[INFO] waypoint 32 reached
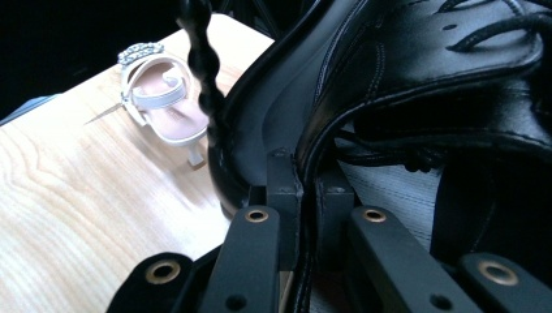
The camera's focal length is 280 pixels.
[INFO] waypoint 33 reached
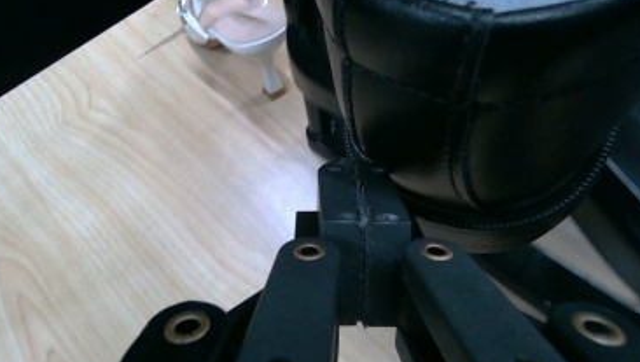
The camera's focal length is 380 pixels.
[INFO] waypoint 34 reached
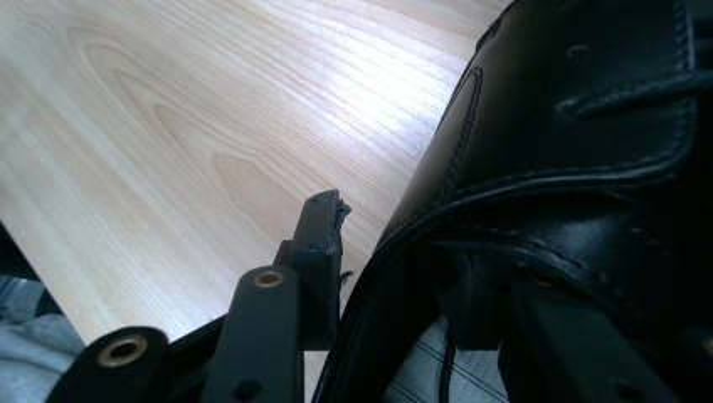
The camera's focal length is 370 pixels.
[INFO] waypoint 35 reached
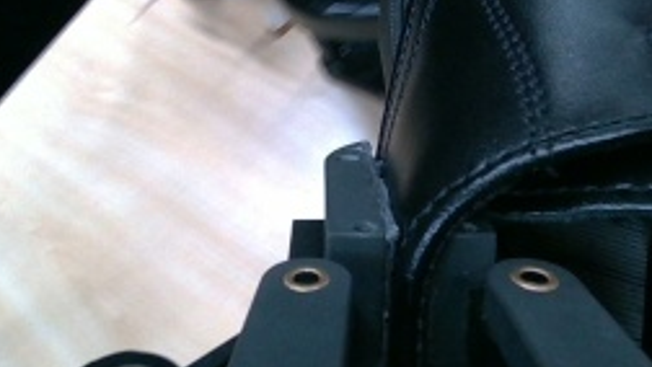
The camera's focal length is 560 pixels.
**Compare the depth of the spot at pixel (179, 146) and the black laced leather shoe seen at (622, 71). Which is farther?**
the spot at pixel (179, 146)

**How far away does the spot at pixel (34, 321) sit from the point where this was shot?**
~39.9 cm

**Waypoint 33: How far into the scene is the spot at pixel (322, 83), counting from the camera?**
~17.8 cm

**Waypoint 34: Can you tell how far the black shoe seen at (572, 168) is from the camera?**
~6.1 cm

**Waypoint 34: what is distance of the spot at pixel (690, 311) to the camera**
~6.4 cm

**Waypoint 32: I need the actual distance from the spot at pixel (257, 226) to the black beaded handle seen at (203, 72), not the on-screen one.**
~10.5 cm

